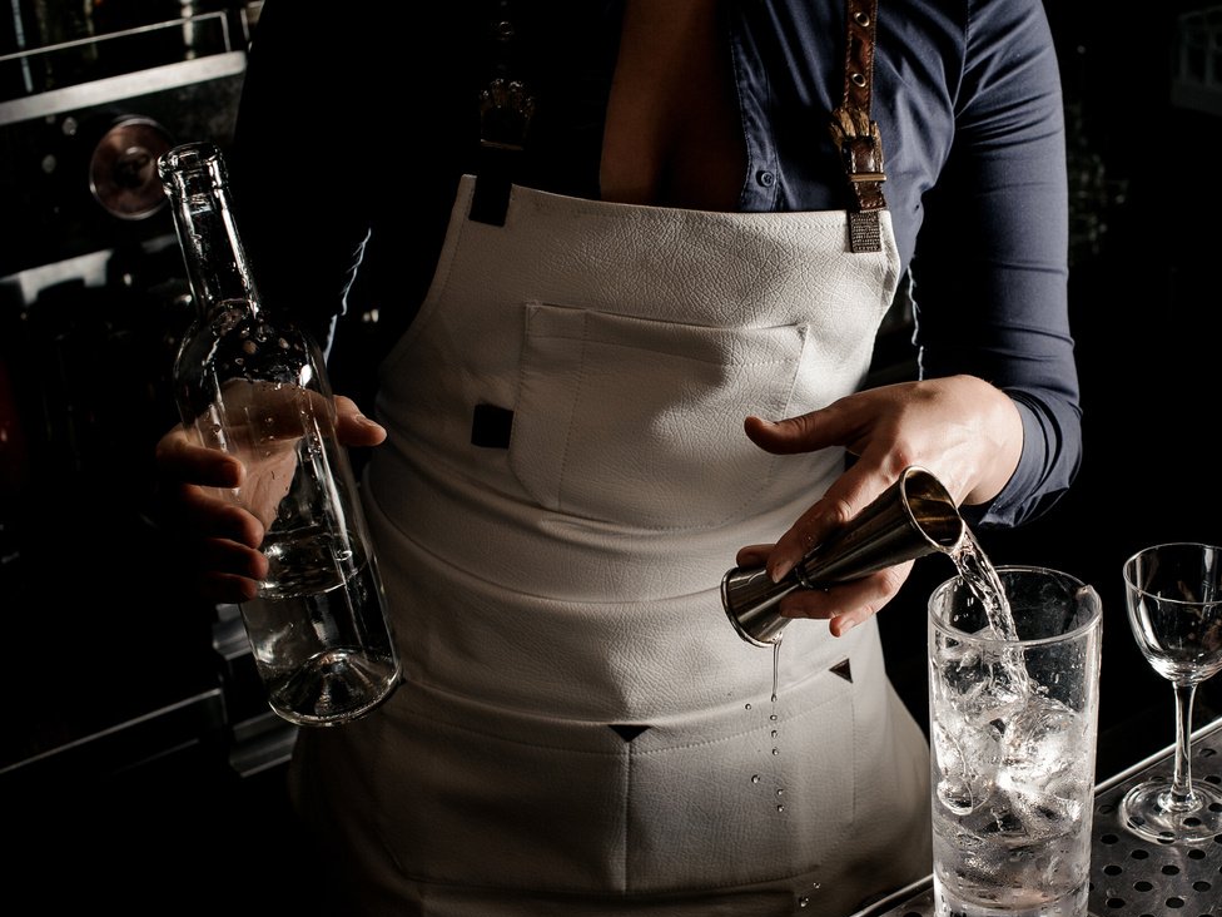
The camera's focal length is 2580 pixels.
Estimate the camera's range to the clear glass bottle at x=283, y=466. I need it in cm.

About 127.0 centimeters

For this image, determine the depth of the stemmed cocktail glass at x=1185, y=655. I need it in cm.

About 124.9 centimeters

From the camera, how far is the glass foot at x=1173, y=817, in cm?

About 127.8 centimeters

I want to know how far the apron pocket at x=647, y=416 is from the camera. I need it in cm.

About 131.4 centimeters

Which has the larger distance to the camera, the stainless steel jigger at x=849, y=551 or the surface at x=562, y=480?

The surface at x=562, y=480

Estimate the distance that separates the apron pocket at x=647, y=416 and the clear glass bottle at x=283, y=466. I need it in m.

About 0.184 meters

